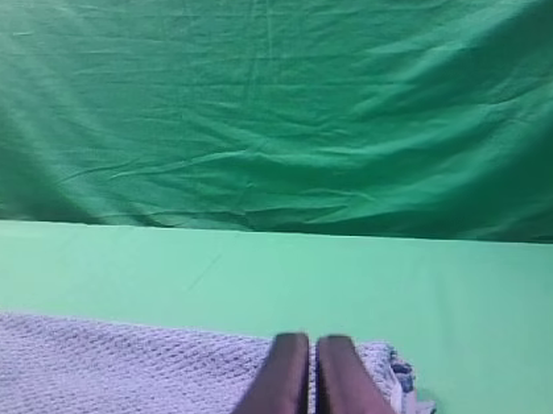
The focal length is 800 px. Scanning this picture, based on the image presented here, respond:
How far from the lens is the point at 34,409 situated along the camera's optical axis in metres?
0.490

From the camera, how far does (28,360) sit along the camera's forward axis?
539mm

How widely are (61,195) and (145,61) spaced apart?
0.175m

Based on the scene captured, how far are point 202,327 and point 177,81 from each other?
285 millimetres

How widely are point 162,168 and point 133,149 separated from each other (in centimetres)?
3.6

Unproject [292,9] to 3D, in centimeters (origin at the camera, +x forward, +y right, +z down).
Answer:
(76.1, 1.5, -18.5)

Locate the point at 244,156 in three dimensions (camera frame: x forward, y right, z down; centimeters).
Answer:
(80.7, -3.2, -5.1)

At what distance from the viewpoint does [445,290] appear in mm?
680

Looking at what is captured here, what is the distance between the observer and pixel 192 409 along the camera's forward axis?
1.591 feet

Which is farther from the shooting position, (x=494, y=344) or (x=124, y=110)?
(x=124, y=110)

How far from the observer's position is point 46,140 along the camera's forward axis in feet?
2.810

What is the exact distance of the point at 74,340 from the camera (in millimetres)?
560

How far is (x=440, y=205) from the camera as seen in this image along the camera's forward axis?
2.488 ft

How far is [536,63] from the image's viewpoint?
2.307 feet

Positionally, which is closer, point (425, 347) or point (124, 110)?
point (425, 347)

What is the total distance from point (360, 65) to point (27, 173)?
377 mm

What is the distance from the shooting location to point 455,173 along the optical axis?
2.448 feet

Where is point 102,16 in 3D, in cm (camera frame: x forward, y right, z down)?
(81.3, -17.3, -18.9)

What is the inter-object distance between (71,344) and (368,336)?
22.1 cm

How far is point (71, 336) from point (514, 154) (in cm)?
41.4
